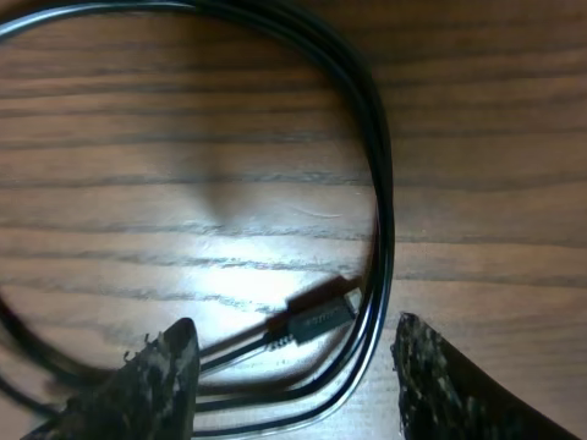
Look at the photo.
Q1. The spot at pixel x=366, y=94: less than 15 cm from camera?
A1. yes

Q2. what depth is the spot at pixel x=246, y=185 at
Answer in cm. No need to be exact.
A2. 12

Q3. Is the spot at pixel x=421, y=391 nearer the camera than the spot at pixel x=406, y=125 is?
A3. yes

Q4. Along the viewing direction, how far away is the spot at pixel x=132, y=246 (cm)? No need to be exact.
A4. 13

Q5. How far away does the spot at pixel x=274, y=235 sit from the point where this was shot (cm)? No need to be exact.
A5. 13

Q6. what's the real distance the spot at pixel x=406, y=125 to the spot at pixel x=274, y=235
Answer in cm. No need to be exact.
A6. 5

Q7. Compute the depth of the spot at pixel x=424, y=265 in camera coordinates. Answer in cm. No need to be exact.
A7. 13

